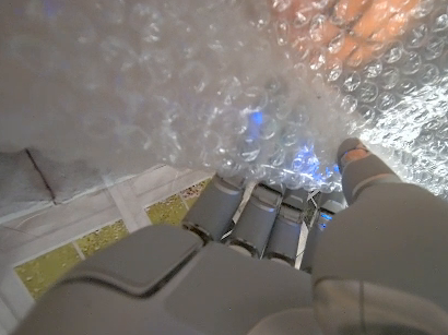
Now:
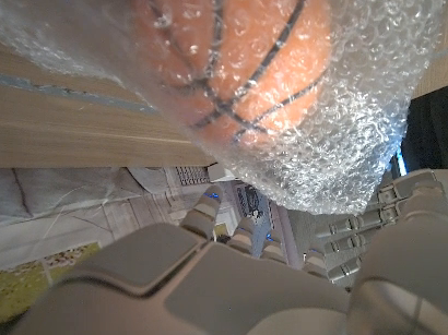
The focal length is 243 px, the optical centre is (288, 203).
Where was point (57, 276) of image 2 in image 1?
[189, 205]
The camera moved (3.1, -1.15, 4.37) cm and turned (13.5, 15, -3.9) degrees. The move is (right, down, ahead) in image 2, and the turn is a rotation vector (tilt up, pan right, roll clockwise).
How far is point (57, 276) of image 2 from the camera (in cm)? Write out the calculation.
Match in image 1: (189, 205)
Lens distortion: small, but non-square pixels can throw off triangulation
Depth by eye: about 39.3 cm
